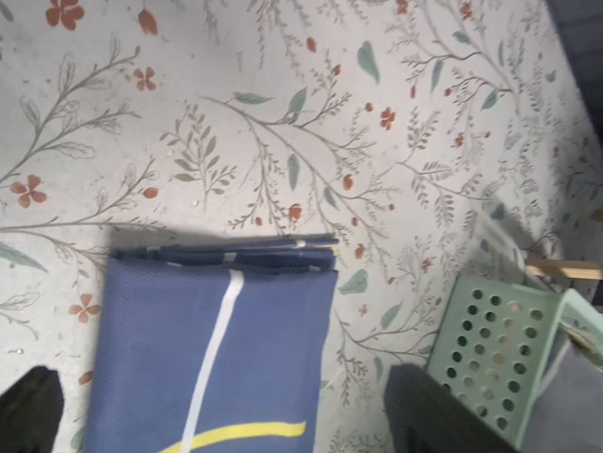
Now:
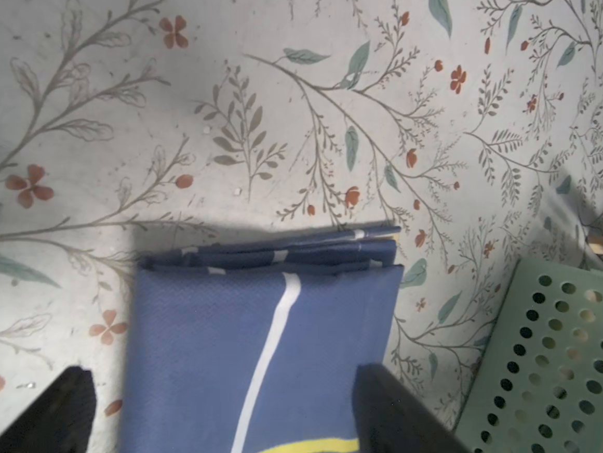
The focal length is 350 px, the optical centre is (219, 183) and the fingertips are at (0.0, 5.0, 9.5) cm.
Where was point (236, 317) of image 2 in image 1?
[188, 301]
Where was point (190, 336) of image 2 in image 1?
[149, 314]
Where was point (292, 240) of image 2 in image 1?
[242, 245]
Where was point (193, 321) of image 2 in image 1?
[151, 302]
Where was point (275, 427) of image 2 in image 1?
[226, 407]
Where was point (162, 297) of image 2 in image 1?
[127, 280]
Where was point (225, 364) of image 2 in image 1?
[178, 342]
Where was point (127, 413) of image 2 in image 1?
[96, 380]
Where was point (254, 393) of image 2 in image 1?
[206, 372]
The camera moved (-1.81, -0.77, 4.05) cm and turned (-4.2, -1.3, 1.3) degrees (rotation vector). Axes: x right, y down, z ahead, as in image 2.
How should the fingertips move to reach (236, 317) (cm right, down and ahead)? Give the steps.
In image 1: (188, 301)
Lens distortion: small
Without the rotation = (188, 301) rotated by (4.2, 1.3, -1.3) degrees = (199, 273)
Parallax in y = 273 - 317 = -44 px
Pixels from centre = 273 - 183 = 90 px
Depth = (focal length * move down - pixels from centre * move ahead) / parallax = (350 * (-0.77) - 90 * 4.05) / (-44) = (-269.5 - 364.5) / (-44) = -634 / (-44) = 14.4 cm
Right of the camera ~ 0.7 cm
Down from the camera ~ 5.2 cm
From the fingertips = (right, down, depth) - fingertips = (0.7, 5.2, 14.4) - (0.0, 5.0, 9.5) = (0.7, 0.2, 4.9) cm
Is that point where the fingertips would close? no
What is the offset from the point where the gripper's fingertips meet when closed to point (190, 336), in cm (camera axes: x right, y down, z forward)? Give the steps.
In image 1: (149, 314)
Lens distortion: small
Without the rotation = (149, 314) rotated by (4.2, 1.3, -1.3) degrees = (161, 286)
Parallax in y = 286 - 336 = -50 px
Pixels from centre = 286 - 183 = 103 px
Depth = (focal length * move down - pixels from centre * move ahead) / parallax = (350 * (-0.77) - 103 * 4.05) / (-50) = (-269.5 - 417.15) / (-50) = -686.65 / (-50) = 13.7 cm
Right of the camera ~ -1.1 cm
Down from the camera ~ 5.6 cm
From the fingertips = (right, down, depth) - fingertips = (-1.1, 5.6, 13.7) - (0.0, 5.0, 9.5) = (-1.1, 0.6, 4.2) cm
Is that point where the fingertips would close? no
